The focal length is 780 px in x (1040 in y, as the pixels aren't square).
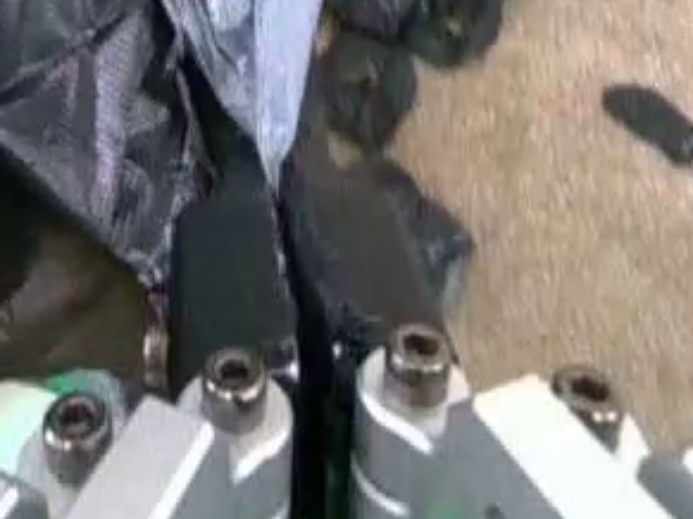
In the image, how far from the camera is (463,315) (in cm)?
42.5

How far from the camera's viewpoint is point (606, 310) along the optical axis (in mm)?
421

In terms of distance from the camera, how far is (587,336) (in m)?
0.417

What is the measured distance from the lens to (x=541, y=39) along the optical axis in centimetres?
47.6

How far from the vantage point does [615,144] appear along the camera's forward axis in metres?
0.450

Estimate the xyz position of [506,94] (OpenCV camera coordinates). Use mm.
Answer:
(89, -72, 466)

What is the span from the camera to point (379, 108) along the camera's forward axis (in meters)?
0.470

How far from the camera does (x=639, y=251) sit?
43.0cm

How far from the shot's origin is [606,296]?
42.3 centimetres

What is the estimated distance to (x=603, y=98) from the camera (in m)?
0.460

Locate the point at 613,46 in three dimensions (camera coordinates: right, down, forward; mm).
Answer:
(148, -92, 470)
